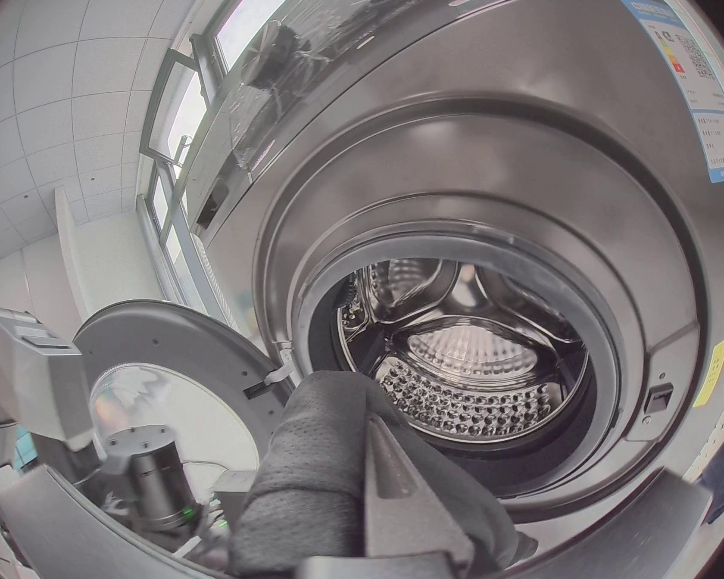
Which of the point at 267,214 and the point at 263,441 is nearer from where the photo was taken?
the point at 267,214

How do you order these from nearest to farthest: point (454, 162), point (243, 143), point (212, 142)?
point (454, 162) → point (243, 143) → point (212, 142)

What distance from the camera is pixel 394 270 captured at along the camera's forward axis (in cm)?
50.9

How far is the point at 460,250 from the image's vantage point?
0.401 ft

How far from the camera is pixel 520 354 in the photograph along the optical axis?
385 mm

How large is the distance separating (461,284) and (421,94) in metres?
0.367

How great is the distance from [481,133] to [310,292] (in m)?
0.179

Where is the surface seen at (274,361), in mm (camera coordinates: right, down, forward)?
(-128, 107, 307)

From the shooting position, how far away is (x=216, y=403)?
0.811ft

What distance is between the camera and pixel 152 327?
21.7 centimetres

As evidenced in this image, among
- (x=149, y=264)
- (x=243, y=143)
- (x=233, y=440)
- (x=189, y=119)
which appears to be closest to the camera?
(x=243, y=143)

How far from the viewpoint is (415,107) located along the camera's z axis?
102 millimetres

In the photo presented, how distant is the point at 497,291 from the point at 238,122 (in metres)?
0.451

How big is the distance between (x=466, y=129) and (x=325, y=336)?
25.9cm

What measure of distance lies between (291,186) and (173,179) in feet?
10.281

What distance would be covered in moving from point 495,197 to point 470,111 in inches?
1.86

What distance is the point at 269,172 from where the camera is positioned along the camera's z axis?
17.3 centimetres

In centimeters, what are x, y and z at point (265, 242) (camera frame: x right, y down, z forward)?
(-9.9, -4.9, 21.7)

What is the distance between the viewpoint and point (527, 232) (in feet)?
0.335

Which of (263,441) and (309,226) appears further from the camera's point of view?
(263,441)

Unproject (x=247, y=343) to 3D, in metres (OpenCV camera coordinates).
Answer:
(-0.155, 0.073, 0.278)

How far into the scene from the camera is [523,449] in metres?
0.197

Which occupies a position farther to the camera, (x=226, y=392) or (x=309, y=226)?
(x=226, y=392)
